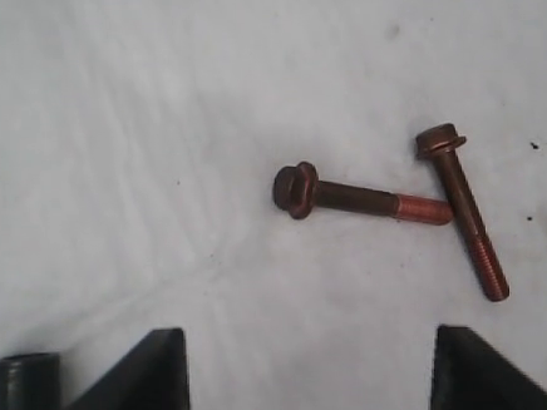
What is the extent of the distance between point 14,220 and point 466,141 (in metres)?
0.162

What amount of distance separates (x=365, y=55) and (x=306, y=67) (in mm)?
27

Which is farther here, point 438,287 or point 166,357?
point 438,287

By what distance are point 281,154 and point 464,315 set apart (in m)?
0.100

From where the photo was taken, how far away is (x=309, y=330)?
221 mm

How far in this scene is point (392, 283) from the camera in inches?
9.30

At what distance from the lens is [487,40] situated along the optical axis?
268 mm

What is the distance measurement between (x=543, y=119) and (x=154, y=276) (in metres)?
0.186

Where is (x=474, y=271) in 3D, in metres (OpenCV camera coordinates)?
(0.083, 0.027, 0.251)

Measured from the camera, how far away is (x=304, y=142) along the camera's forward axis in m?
0.229

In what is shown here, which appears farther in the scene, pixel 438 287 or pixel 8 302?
pixel 438 287

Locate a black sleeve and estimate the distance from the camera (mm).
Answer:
(21, 395), 171 mm

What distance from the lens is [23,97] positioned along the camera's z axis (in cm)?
19.6

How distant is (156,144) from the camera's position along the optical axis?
0.209 meters

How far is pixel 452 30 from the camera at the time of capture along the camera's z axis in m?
0.261

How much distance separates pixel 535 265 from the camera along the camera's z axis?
0.263 m

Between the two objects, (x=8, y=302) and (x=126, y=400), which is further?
(x=8, y=302)

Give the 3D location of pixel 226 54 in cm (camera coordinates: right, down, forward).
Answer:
(-1.7, -5.4, 22.2)
